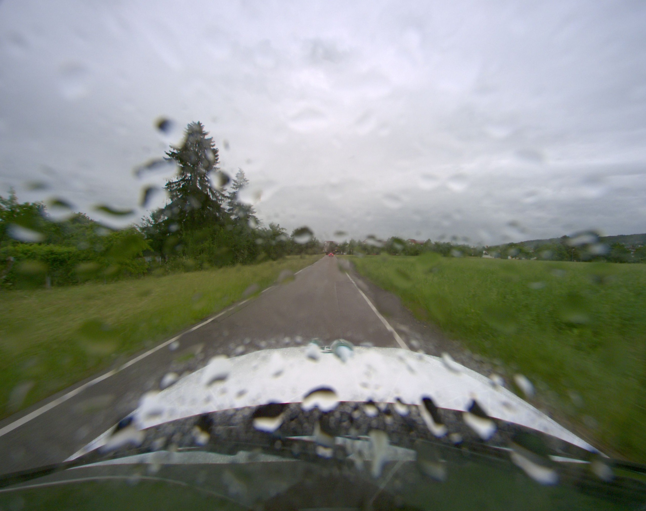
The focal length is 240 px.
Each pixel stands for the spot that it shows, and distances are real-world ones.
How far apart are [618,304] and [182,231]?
35.2m

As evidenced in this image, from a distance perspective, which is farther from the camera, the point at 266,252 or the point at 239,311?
the point at 266,252

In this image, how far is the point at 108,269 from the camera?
14685 mm

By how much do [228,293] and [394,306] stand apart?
6014 mm

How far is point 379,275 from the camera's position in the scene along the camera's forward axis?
42.3 ft

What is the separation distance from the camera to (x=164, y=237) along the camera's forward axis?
2786 centimetres

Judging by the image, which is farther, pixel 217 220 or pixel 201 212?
pixel 217 220

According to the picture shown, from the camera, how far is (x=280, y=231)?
48.3 m

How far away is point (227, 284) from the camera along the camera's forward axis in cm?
915

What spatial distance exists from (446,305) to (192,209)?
3425 centimetres

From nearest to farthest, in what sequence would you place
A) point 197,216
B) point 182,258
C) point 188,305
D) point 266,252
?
point 188,305 → point 182,258 → point 197,216 → point 266,252

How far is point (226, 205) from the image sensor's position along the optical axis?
113 feet

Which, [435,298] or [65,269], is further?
[65,269]

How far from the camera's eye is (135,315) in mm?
5298

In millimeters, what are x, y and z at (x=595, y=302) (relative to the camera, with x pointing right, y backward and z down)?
(5711, -5157, 1022)

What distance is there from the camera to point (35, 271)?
14736 millimetres

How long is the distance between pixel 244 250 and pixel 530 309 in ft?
104

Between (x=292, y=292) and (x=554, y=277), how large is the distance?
10.2m

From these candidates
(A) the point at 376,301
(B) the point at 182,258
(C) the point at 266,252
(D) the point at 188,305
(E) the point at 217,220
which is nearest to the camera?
(D) the point at 188,305

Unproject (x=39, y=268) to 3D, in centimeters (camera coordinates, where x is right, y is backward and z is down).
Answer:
(-1785, -1495, 87)

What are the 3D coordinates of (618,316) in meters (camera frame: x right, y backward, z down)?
(5.23, -4.35, 1.10)

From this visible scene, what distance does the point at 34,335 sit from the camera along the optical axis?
414cm

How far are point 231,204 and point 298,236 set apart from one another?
30390 millimetres
